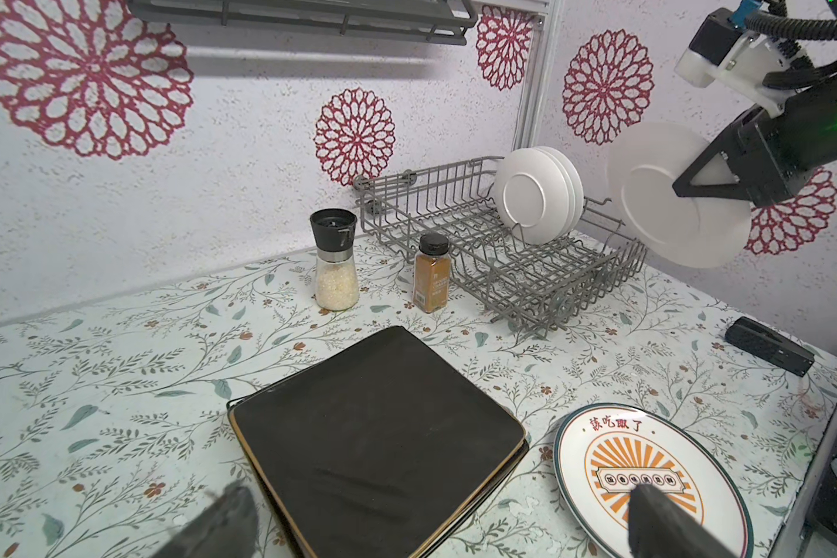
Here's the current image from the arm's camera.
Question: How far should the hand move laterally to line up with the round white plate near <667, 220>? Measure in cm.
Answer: Estimate: 24.9 centimeters to the right.

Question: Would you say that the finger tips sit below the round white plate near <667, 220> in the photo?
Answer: Yes.

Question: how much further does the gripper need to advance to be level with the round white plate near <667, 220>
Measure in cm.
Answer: About 35.3 centimeters, forward only.

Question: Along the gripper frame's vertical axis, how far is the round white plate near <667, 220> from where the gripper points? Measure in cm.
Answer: It's 5.0 centimeters down.

